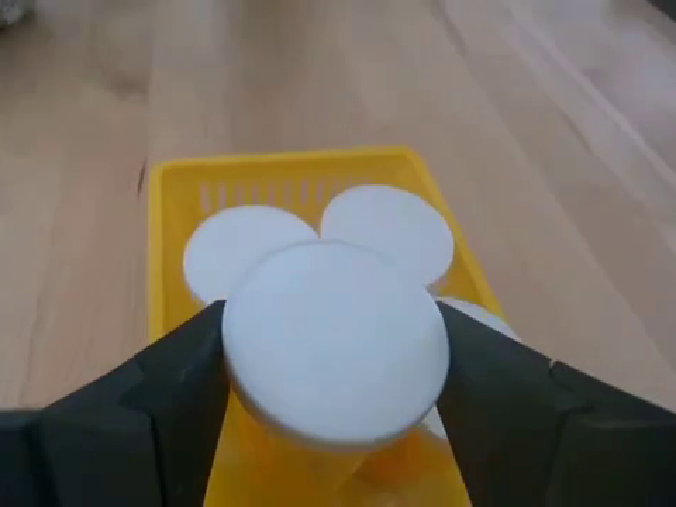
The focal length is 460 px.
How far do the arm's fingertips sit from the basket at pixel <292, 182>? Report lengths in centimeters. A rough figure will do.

Close to 10 cm.

